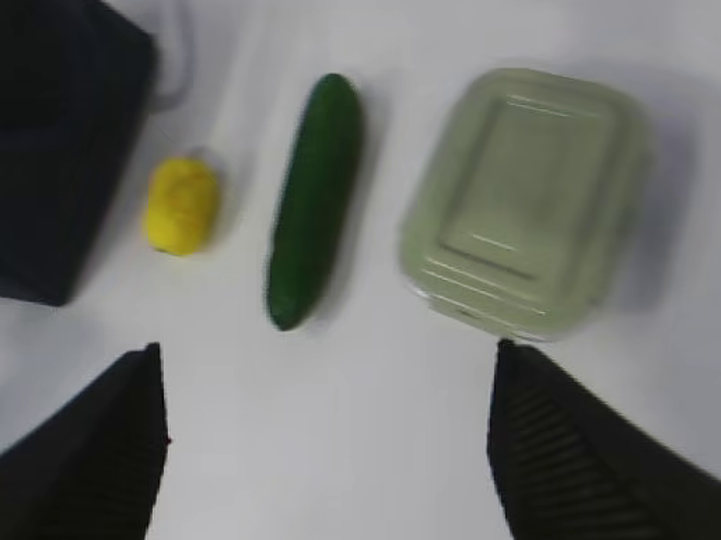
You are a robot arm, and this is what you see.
The cucumber @ (x=315, y=196) lies at roughly 417 mm from the camera.
The spot at pixel (x=303, y=86) is at a depth of 498 mm.
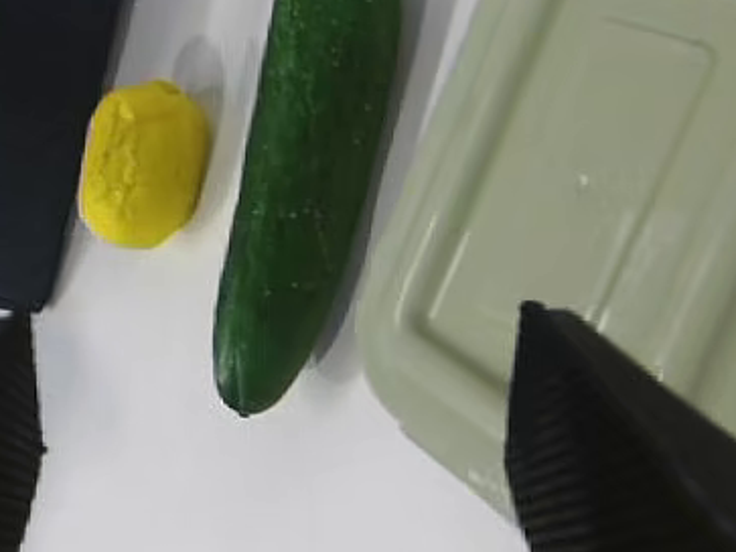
The spot at pixel (x=449, y=364) lies at roughly 235 mm from the camera.
The lunch box @ (x=641, y=161) is at a depth of 206 mm.
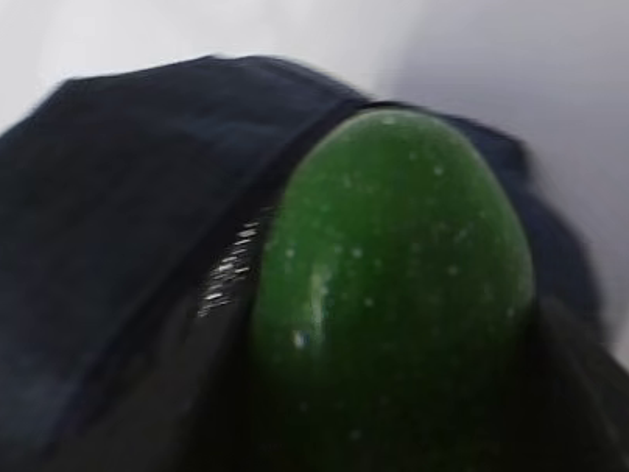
The cucumber @ (x=394, y=267) lies at roughly 95 mm from the camera.
The spot at pixel (x=361, y=357) is at a depth of 95 mm.
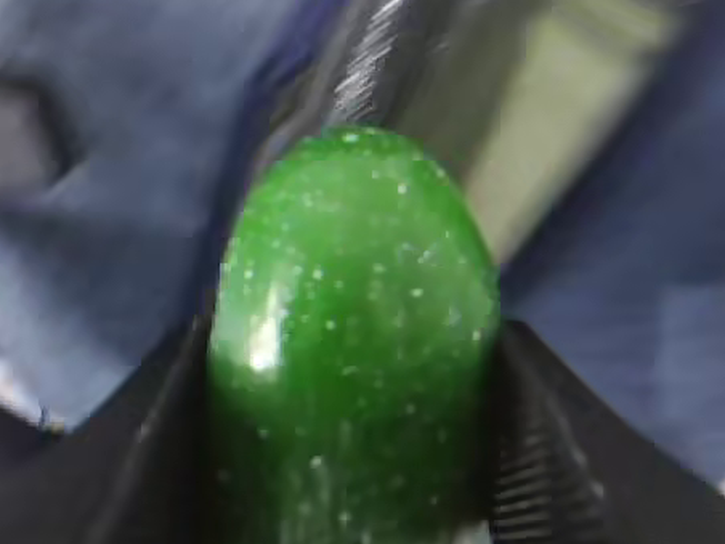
The spot at pixel (x=724, y=514) lies at roughly 73 mm from the camera.
The dark green cucumber @ (x=350, y=336) is at a depth of 95 mm.
